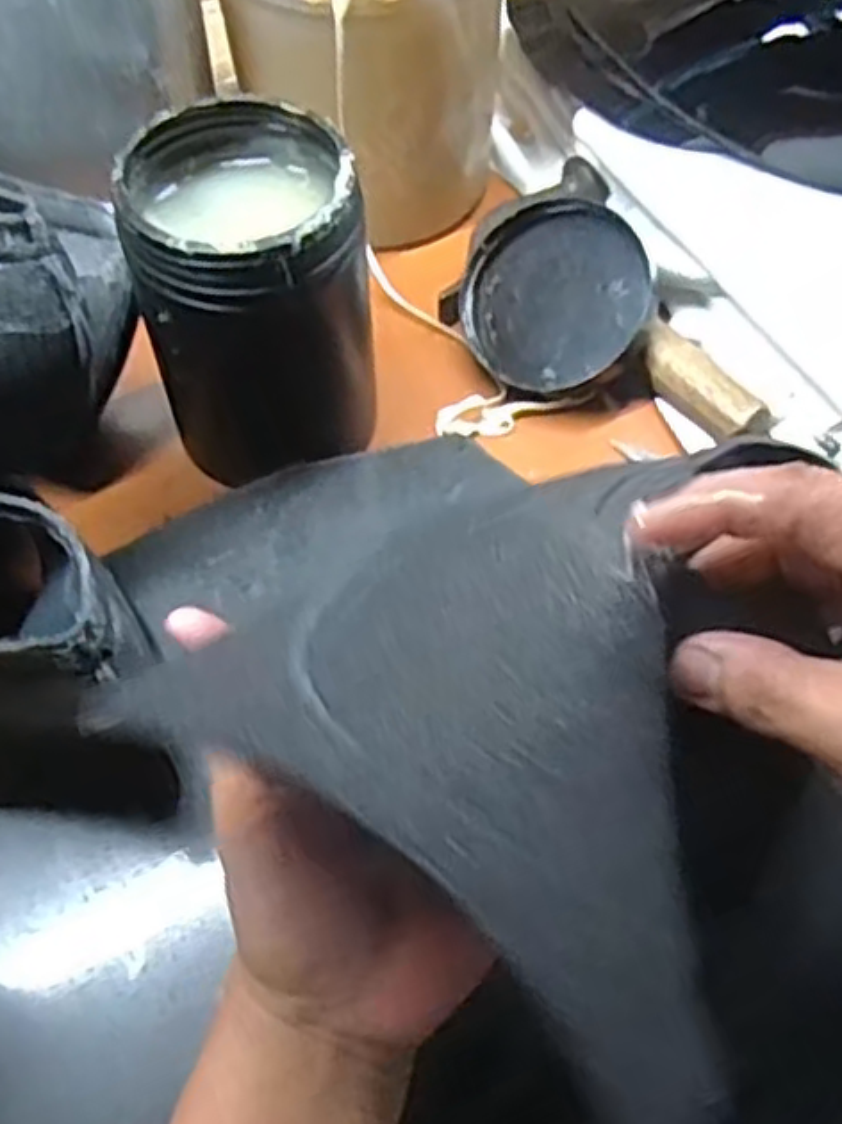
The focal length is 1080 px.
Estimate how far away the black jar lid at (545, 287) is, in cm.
52.5
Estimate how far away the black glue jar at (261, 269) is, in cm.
45.9
